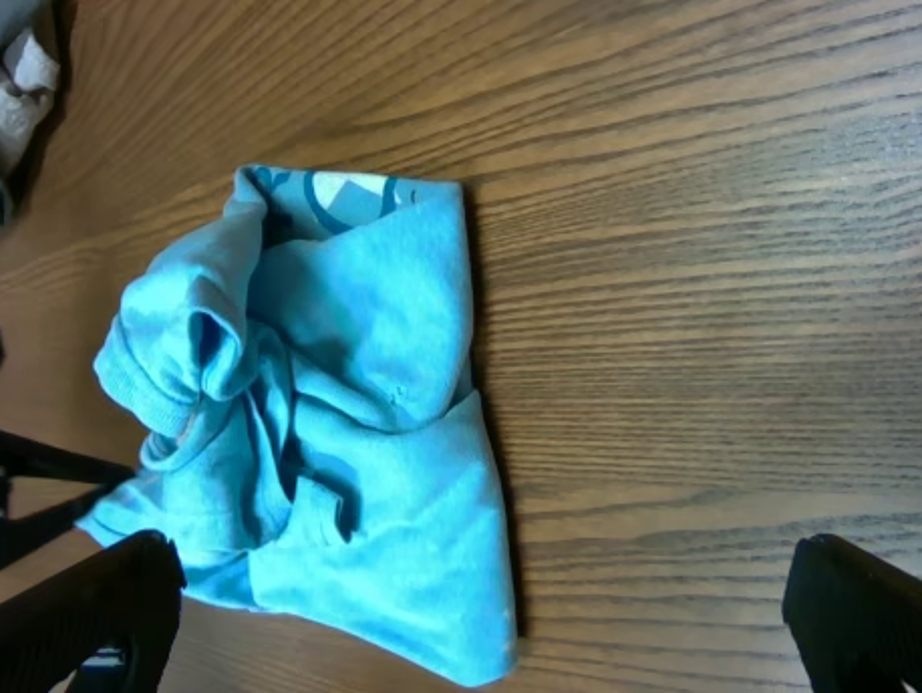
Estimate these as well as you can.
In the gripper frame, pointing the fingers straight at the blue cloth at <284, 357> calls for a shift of 87 mm left and 57 mm down.
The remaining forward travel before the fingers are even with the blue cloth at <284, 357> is 178 mm.
